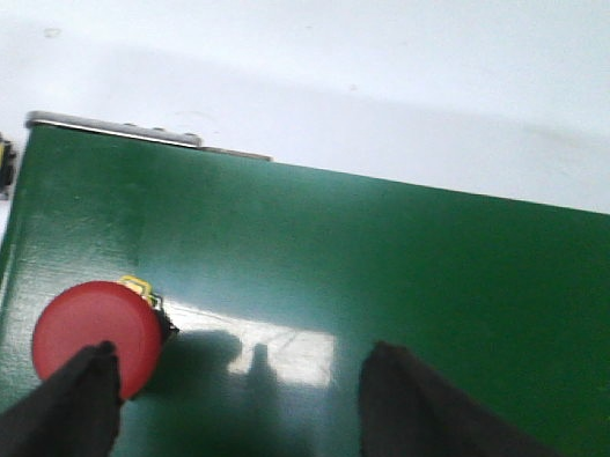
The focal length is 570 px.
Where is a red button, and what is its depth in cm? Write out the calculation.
Position in the image: (94, 312)
Edges: (39, 320), (159, 350)
Span in pixels = √((159 − 39)² + (350 − 320)²) = 124 px
True span ≈ 3.6 cm
Depth = focal length × true span ÷ span in pixels = 570 × 3.6 ÷ 124 = 16.5 cm
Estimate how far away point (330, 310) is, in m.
0.250
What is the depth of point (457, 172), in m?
0.335
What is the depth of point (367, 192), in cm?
25.9
